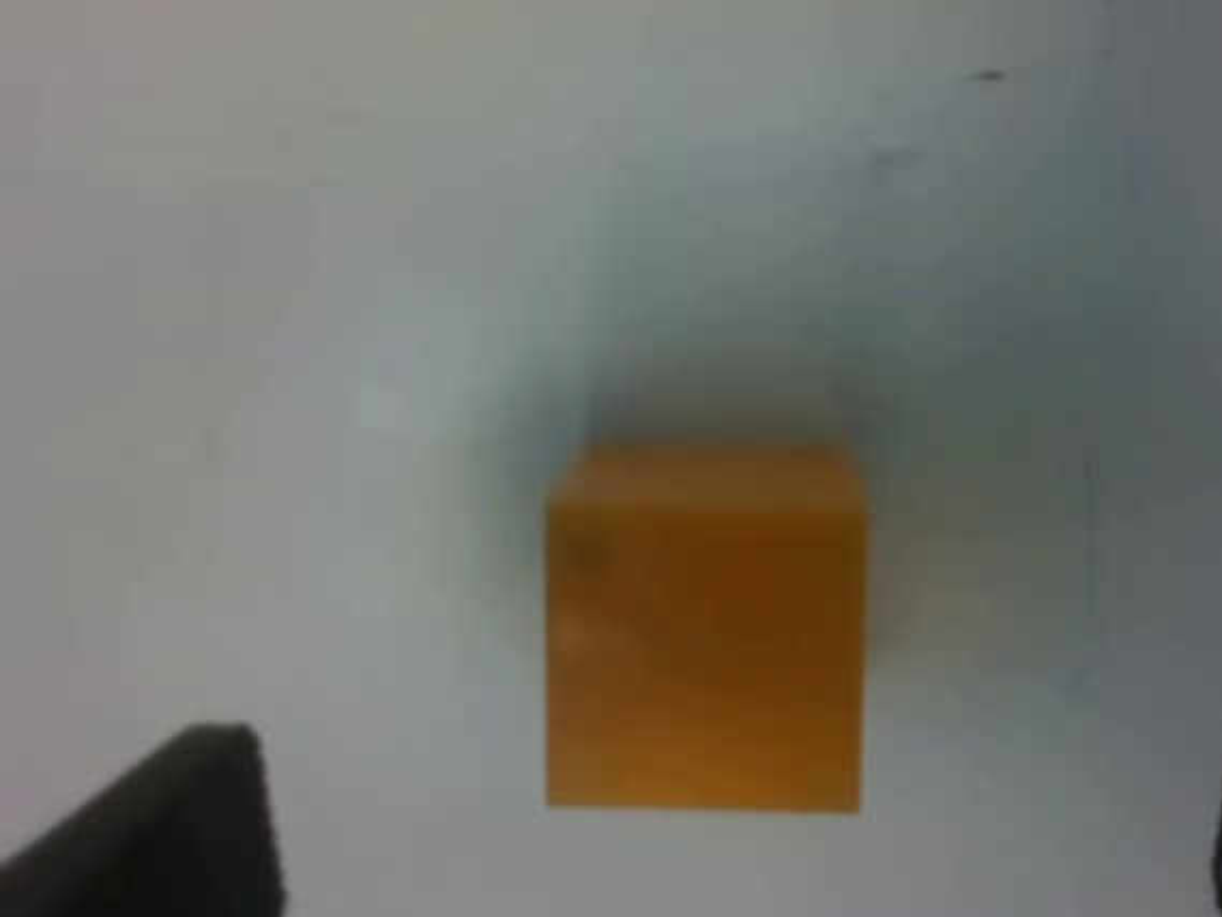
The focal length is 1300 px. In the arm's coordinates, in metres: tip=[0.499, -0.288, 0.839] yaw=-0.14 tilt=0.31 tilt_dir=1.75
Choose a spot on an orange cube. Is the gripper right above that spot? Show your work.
Orange cube: pixel (707, 626)
Spot straight below the gripper: (732, 658)
Gap right in the picture ≈ -0.004 m
Gap up in the picture ≈ 0.004 m
Picture right, in the arm's axes = (cos(yaw), sin(yaw)) = (cos(-0.14), sin(-0.14)) = (0.990, -0.140)
Picture up, in the arm's axes = (-sin(yaw), cos(yaw)) = (0.140, 0.990)
Move = gap right × picture right + gap up × picture up = -0.004 × (0.990, -0.140) + 0.004 × (0.140, 0.990) = (-0.003, 0.005) m
Target = tip + move = (0.499, -0.288) + (-0.003, 0.005) = (0.496, -0.283) m
Distance to move = √((-0.003)² + 0.005²) = 0.006 m
Lined up (within 0.02 m)? 0.006 < 0.02, so yes
